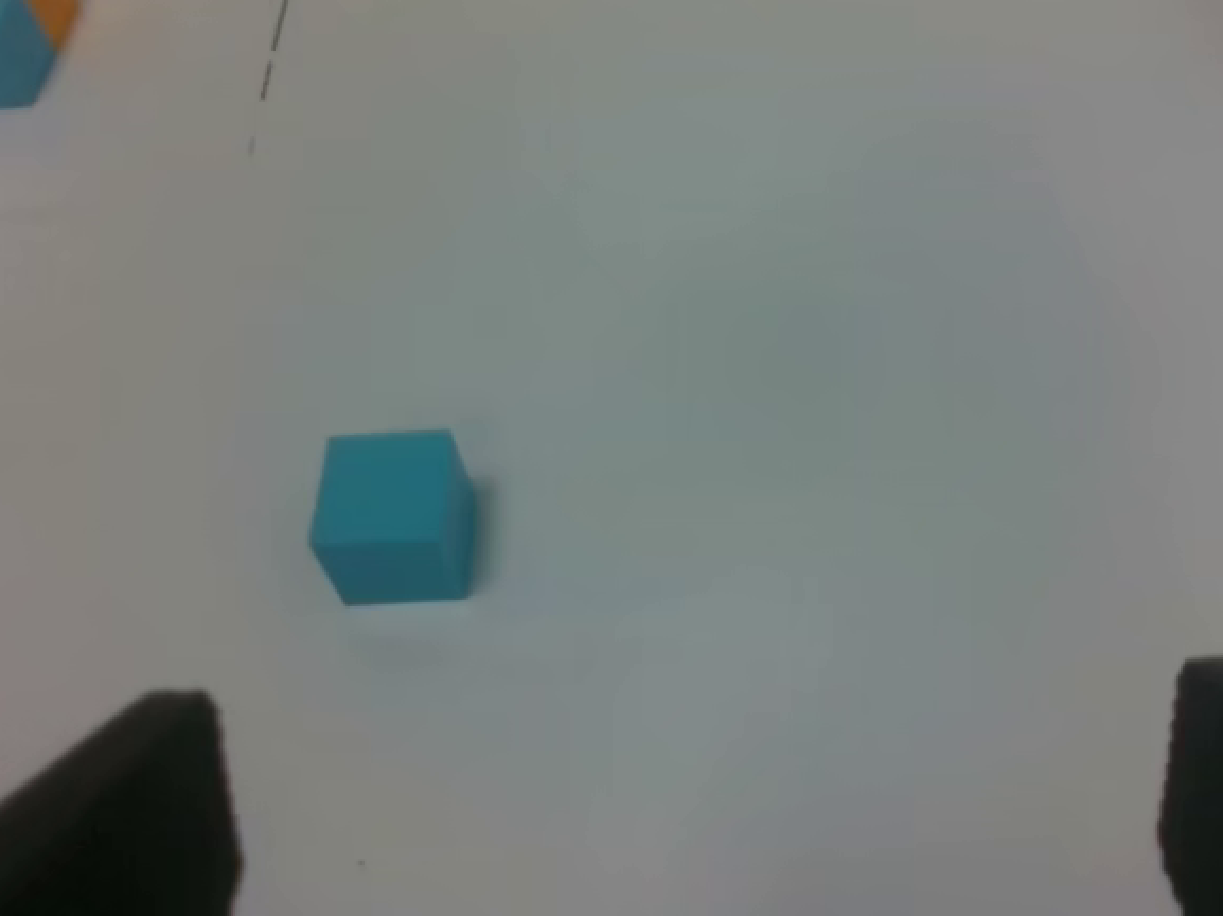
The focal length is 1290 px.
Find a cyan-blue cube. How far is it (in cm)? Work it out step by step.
Location: (395, 516)
Edge pixels: (389, 432), (396, 604)
Size in the image = √((396 − 389)² + (604 − 432)²) = 172 px
Real size ≈ 5.5 cm
Distance = focal length × real size ÷ size in the image = 1290 × 5.5 ÷ 172 = 41.2 cm
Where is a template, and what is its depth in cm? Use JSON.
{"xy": [7, 20], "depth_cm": 58.9}
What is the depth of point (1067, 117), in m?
0.549
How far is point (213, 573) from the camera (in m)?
0.431
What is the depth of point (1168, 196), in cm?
51.3
